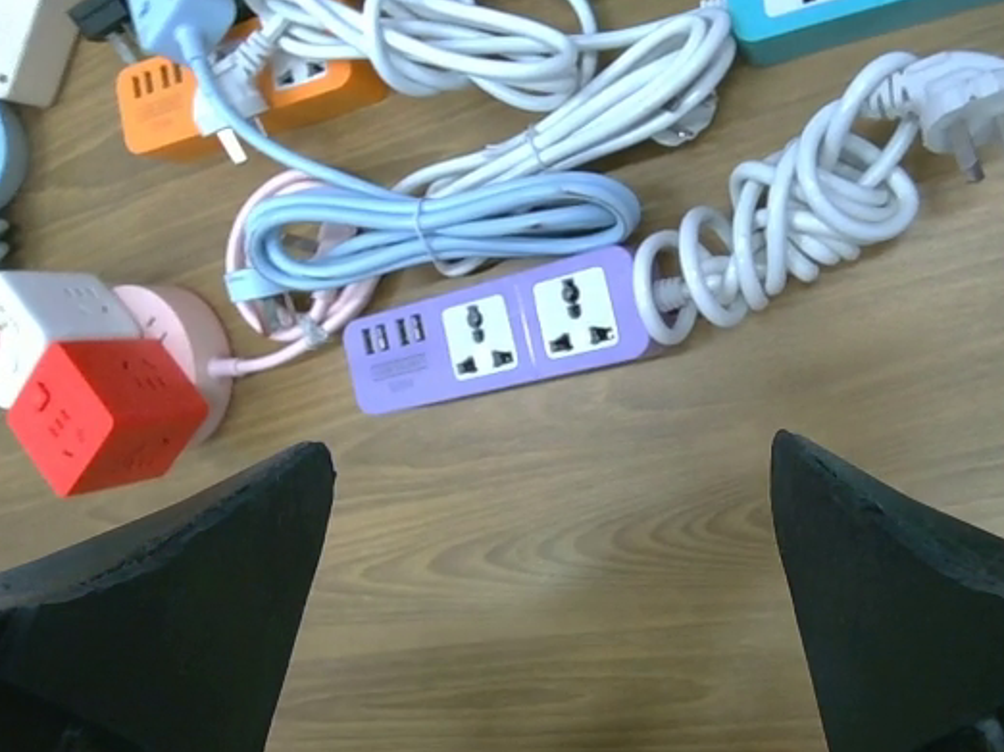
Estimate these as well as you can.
In a top-to-bottom list of what's in the photo, would the orange adapter be placed ahead of the purple power strip?
Answer: Yes
If you slide a card upward over the picture from the bottom, which of the orange adapter or the purple power strip disappears sooner?
Answer: The purple power strip
Suppose the orange adapter is centered in the frame; which way should the camera turn to center the purple power strip instead, left or right?
Answer: Right
If every pixel's x is replaced by the image width minus x, which side of the purple power strip does the orange adapter land on, left or right?
Answer: Right
